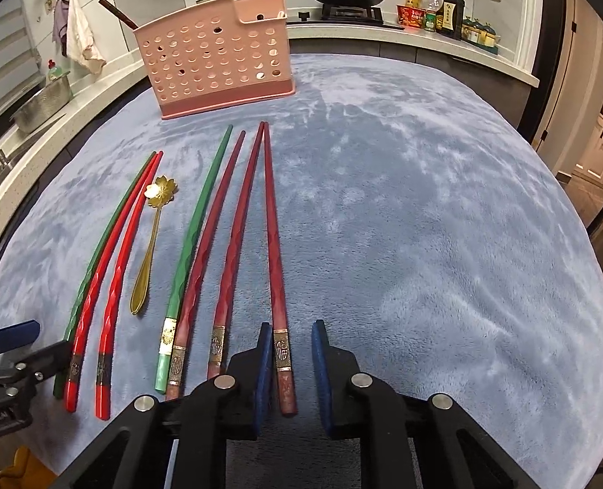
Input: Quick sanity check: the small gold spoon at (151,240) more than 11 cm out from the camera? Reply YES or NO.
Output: YES
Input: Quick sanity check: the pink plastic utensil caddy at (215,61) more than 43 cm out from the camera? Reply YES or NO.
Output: NO
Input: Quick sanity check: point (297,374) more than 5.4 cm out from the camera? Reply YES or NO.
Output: YES
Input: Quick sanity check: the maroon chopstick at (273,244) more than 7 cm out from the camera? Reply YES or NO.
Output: YES
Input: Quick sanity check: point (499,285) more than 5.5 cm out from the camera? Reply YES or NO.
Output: YES
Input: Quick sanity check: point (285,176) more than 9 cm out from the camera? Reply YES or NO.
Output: YES
